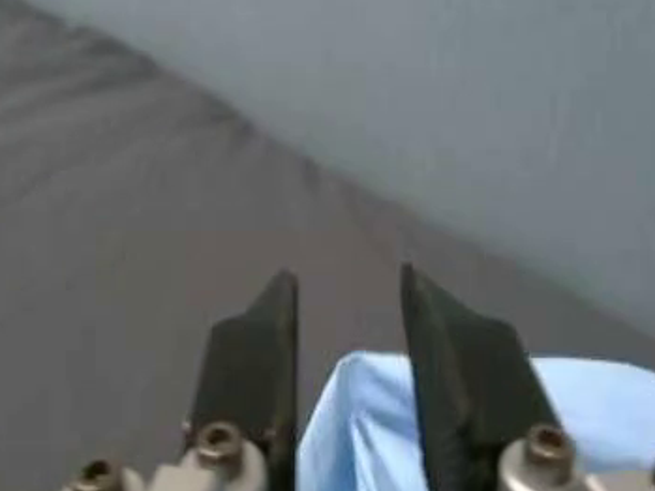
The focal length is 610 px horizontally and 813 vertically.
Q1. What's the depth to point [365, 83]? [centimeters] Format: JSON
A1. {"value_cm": 51.8}

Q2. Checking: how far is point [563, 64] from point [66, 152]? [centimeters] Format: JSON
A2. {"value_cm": 38.6}

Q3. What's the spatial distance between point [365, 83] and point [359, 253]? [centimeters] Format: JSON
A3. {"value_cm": 11.8}

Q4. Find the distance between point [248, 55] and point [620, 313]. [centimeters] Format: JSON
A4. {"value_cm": 35.8}

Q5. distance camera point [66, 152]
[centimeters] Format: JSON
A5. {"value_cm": 50.7}

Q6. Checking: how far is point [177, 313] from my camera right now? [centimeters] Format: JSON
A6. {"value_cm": 39.6}

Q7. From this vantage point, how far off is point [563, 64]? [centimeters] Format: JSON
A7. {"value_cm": 42.1}

